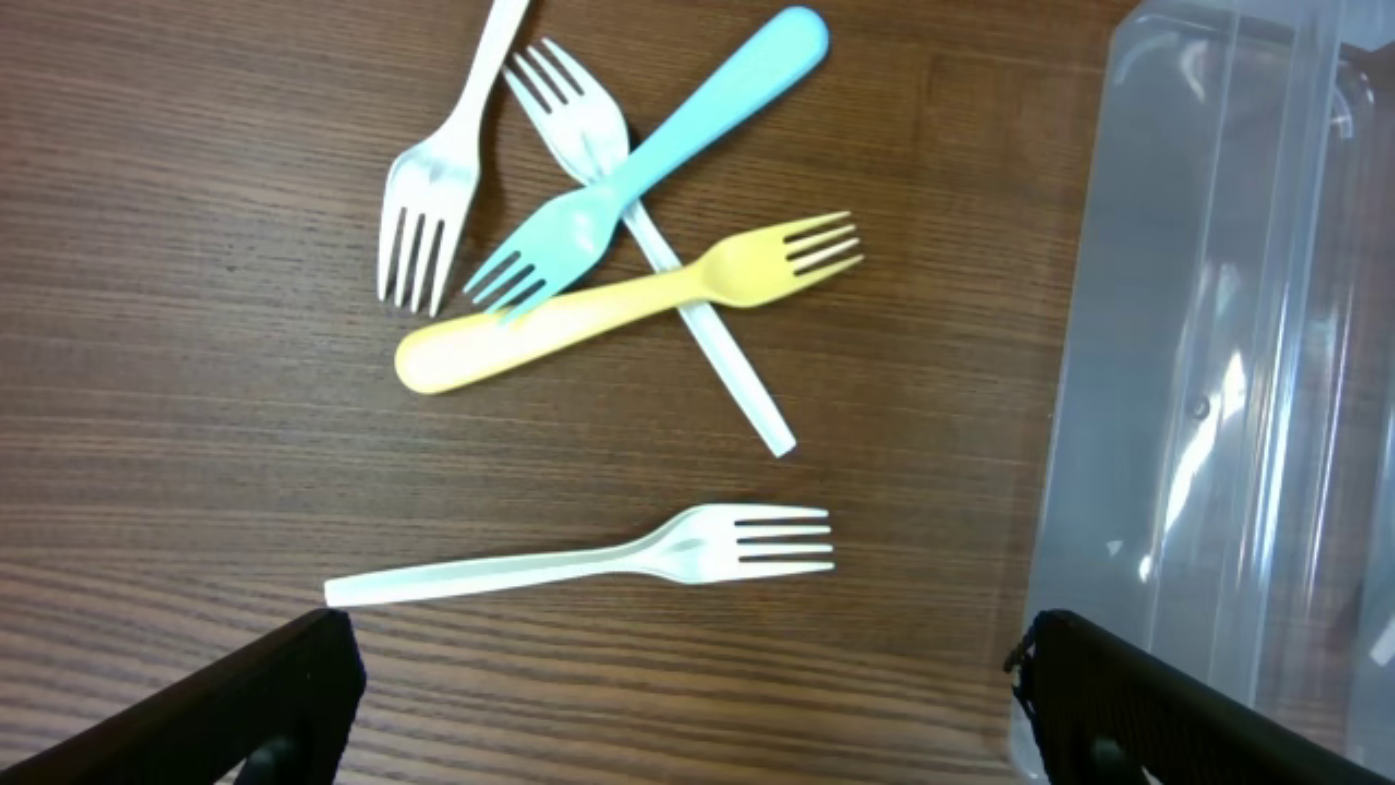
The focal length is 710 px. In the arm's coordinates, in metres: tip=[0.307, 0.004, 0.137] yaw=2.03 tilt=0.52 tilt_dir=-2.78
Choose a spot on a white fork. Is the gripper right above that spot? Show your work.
White fork: at (694, 552)
Where the gripper would land: (669, 520)
Gap right in the picture ≈ 0.009 m
Gap up in the picture ≈ -0.011 m
Picture right, in the arm's axes = (cos(yaw), sin(yaw)) = (cos(2.03), sin(2.03)) = (-0.443, 0.896)
Picture up, in the arm's axes = (-sin(yaw), cos(yaw)) = (-0.896, -0.443)
Move = gap right * picture right + gap up * picture up = 0.009 * (-0.443, 0.896) + (-0.011) * (-0.896, -0.443) = (0.006, 0.013) m
Target = tip + move = (0.307, 0.004) + (0.006, 0.013) = (0.313, 0.017) m
Distance to move = sqrt(0.006^2 + 0.013^2) = 0.014 m
Lined up (within 0.02 m)? 0.014 < 0.02, so yes
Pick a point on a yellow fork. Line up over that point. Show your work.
Yellow fork: at (744, 273)
Where the gripper would land: (669, 520)
Gap right in the picture ≈ 0.025 m
Gap up in the picture ≈ 0.084 m
Picture right, in the arm's axes = (cos(yaw), sin(yaw)) = (cos(2.03), sin(2.03)) = (-0.443, 0.896)
Picture up, in the arm's axes = (-sin(yaw), cos(yaw)) = (-0.896, -0.443)
Move = gap right * picture right + gap up * picture up = 0.025 * (-0.443, 0.896) + 0.084 * (-0.896, -0.443) = (-0.086, -0.015) m
Target = tip + move = (0.307, 0.004) + (-0.086, -0.015) = (0.221, -0.011) m
Distance to move = sqrt((-0.086)^2 + (-0.015)^2) = 0.087 m
Lined up before moving (within 0.02 m)? 0.087 >= 0.02, so no
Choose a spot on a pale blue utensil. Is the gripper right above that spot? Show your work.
Pale blue utensil: at (554, 249)
Where the gripper would land: (669, 520)
Gap right in the picture ≈ -0.039 m
Gap up in the picture ≈ 0.088 m
Picture right, in the arm's axes = (cos(yaw), sin(yaw)) = (cos(2.03), sin(2.03)) = (-0.443, 0.896)
Picture up, in the arm's axes = (-sin(yaw), cos(yaw)) = (-0.896, -0.443)
Move = gap right * picture right + gap up * picture up = -0.039 * (-0.443, 0.896) + 0.088 * (-0.896, -0.443) = (-0.062, -0.074) m
Target = tip + move = (0.307, 0.004) + (-0.062, -0.074) = (0.245, -0.070) m
Distance to move = sqrt((-0.062)^2 + (-0.074)^2) = 0.097 m
Lined up (within 0.02 m)? 0.097 >= 0.02, so no
